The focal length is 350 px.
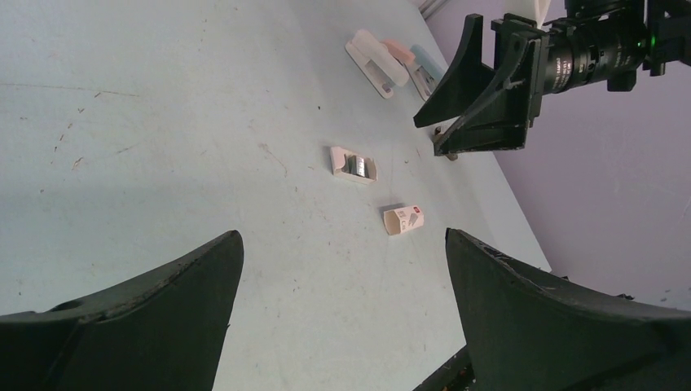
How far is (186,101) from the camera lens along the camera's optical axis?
12.09 inches

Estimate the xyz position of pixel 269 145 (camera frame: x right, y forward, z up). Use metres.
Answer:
(-0.078, 0.350, 0.051)

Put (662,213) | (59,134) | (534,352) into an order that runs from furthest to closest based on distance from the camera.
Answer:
(662,213) > (59,134) > (534,352)

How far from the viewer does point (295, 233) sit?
0.325 metres

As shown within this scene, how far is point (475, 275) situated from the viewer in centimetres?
11.6

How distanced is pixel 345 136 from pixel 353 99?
0.077 metres

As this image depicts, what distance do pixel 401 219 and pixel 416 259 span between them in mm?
61

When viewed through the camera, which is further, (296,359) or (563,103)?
(563,103)

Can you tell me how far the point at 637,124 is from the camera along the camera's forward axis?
64.9 cm

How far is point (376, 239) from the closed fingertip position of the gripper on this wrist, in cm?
25.2

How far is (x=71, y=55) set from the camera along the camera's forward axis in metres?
0.257

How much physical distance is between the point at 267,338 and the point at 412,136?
0.397 m

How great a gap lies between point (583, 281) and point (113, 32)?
34.57 inches

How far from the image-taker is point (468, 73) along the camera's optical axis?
0.365 metres

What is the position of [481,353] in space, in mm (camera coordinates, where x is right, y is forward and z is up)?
(43, 112, -51)

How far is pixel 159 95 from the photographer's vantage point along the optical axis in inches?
11.49

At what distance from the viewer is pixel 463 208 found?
57.0cm

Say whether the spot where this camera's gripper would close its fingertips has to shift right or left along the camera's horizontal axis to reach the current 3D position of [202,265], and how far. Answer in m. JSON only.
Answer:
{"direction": "left", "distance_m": 0.043}

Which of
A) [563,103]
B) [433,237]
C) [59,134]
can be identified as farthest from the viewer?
[563,103]

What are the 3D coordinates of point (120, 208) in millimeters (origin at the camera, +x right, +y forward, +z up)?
(-154, 236, -8)

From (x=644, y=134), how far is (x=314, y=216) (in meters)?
0.667

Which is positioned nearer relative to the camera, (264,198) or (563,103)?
(264,198)

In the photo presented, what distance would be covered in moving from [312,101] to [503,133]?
0.222 meters

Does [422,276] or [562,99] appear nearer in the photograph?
[422,276]

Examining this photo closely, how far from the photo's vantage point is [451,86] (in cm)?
36.9

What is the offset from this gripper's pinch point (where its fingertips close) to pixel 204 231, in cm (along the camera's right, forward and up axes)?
(-10.8, 11.8, -0.9)

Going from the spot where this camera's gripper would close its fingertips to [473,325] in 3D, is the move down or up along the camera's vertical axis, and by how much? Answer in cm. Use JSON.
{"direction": "down", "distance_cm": 2.6}
